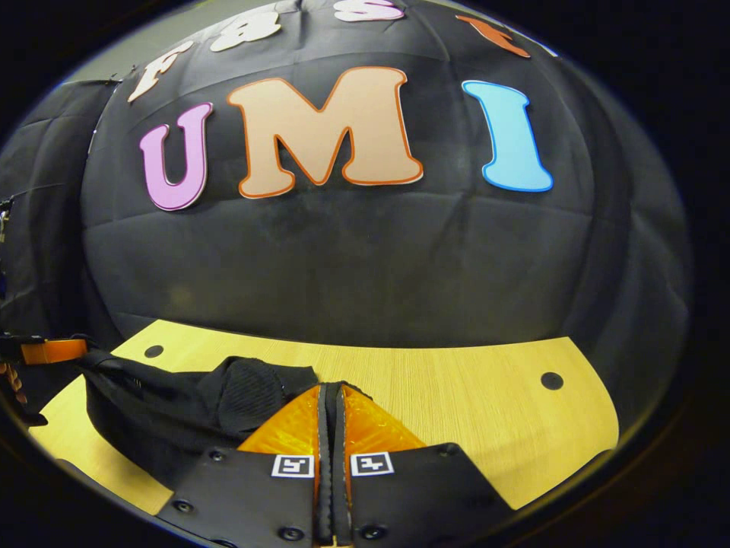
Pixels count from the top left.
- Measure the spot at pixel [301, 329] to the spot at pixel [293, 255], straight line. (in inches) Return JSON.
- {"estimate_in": 7.5}
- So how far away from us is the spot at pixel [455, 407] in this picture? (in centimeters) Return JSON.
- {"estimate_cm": 29.8}
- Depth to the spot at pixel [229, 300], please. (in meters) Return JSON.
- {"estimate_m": 0.522}
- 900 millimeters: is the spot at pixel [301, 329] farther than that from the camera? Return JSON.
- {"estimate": false}
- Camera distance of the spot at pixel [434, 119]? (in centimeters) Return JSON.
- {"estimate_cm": 37.9}
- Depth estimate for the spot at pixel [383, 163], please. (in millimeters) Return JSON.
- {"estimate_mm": 413}
